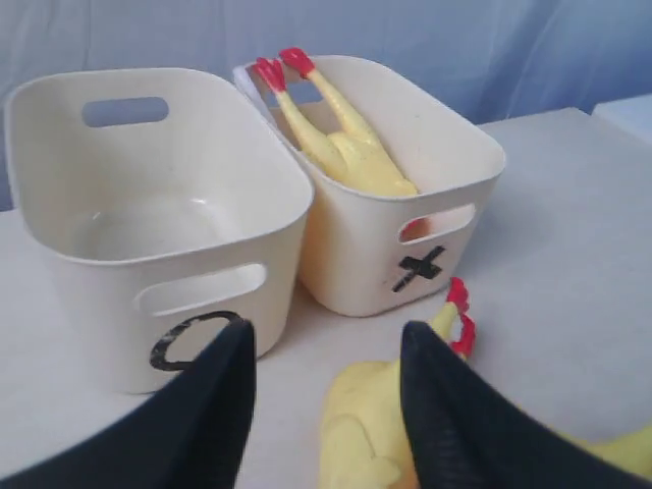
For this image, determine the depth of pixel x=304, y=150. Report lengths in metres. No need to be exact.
about 0.47 m
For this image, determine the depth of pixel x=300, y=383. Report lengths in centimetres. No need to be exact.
about 39 cm
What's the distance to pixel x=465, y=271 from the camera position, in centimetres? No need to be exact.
about 52 cm
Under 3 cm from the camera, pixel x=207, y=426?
no
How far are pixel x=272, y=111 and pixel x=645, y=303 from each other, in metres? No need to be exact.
about 0.42 m
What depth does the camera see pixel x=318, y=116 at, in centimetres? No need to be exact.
about 53 cm
